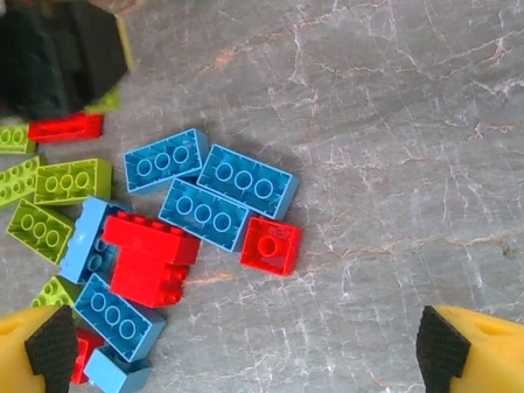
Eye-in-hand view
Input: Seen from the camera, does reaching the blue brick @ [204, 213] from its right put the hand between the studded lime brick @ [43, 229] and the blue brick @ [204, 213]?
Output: no
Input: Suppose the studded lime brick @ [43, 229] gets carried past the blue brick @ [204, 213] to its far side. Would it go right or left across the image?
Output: right
